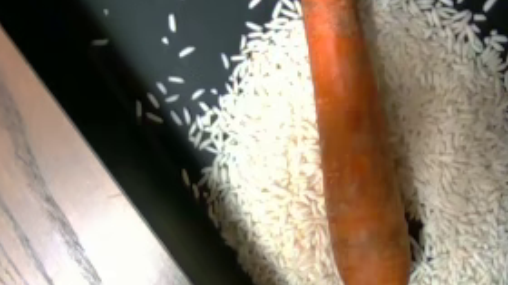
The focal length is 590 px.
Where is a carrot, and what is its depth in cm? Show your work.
Location: (363, 202)
Endpoints: (318, 120), (381, 110)
Span in pixels = sqrt((381 - 318)^2 + (120 - 110)^2) = 64 px
Physical span: about 2.2 cm
Distance from the camera = focal length * physical span / span in pixels = 590 * 2.2 / 64 = 20.3 cm
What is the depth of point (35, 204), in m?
0.250
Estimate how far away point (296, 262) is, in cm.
23.9
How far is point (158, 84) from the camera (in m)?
0.231
